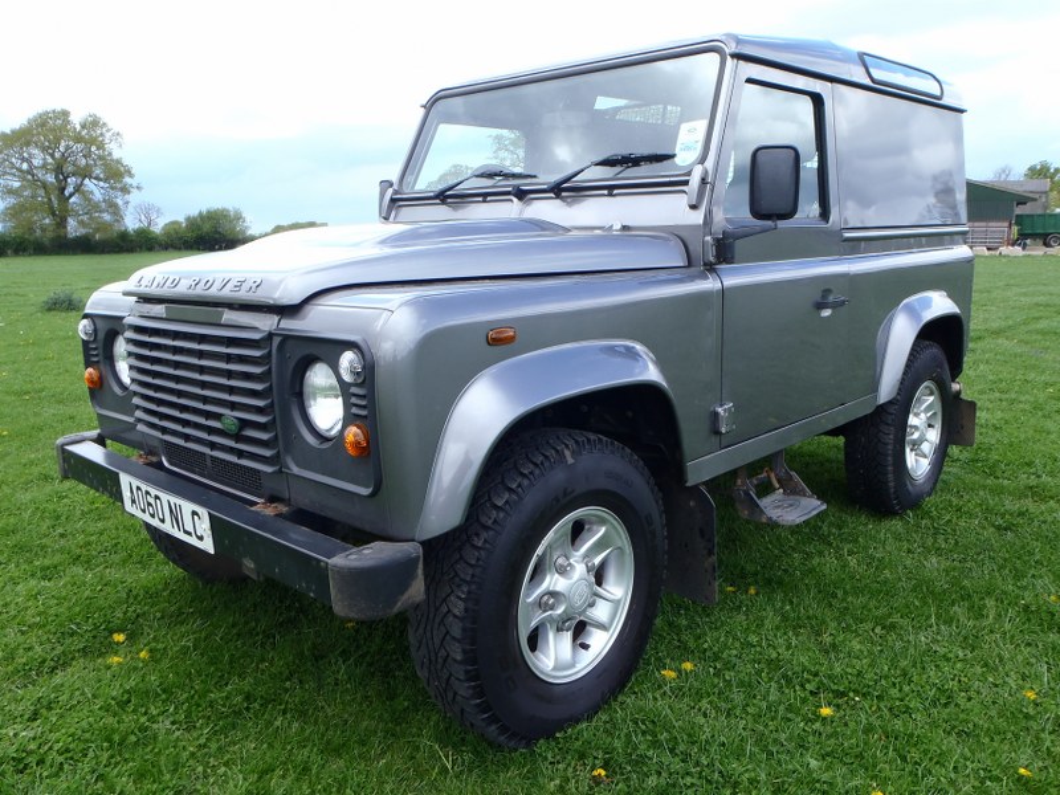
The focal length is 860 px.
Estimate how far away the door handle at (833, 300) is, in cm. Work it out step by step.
Endpoints: (814, 302), (847, 302)
True span ≈ 11.4 cm
Span in pixels = 847 - 814 = 33 px
Depth = focal length × true span / span in pixels = 860 × 11.4 / 33 = 297.1 cm
